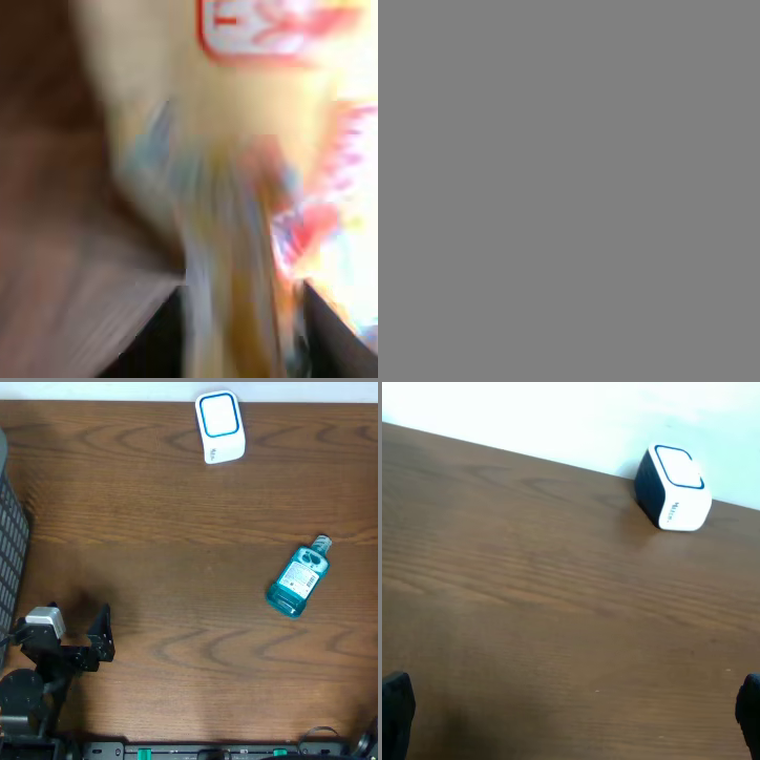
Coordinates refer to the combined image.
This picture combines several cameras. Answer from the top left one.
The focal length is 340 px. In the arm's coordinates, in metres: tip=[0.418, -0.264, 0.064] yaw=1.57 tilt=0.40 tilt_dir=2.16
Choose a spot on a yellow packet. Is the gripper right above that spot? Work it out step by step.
Yellow packet: at (217, 138)
Going straight down, the gripper lands at: (178, 224)
Offset right in the picture ≈ 0.021 m
Offset up in the picture ≈ 0.042 m
Picture right, in the arm's axes = (cos(yaw), sin(yaw)) = (cos(1.57), sin(1.57)) = (0.001, 1.000)
Picture up, in the arm's axes = (-sin(yaw), cos(yaw)) = (-1.000, 0.001)
Move = offset right * picture right + offset up * picture up = 0.021 * (0.001, 1.000) + 0.042 * (-1.000, 0.001) = (-0.042, 0.021) m
New position = tip + move = (0.418, -0.264) + (-0.042, 0.021) = (0.376, -0.243) m
Distance to move = sqrt((-0.042)^2 + 0.021^2) = 0.047 m
Lined up (within 0.02 m)? 0.047 >= 0.02, so no
